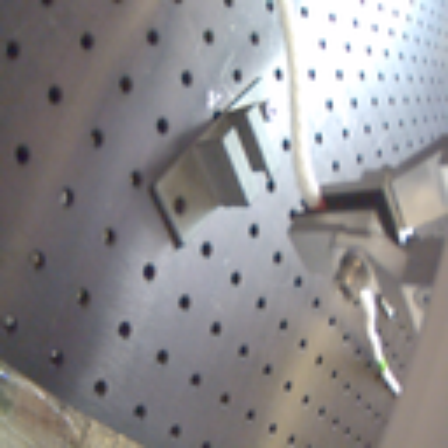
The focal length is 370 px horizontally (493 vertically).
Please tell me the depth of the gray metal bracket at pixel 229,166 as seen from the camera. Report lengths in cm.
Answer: 17.3 cm
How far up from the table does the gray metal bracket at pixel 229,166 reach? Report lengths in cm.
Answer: 2.8 cm
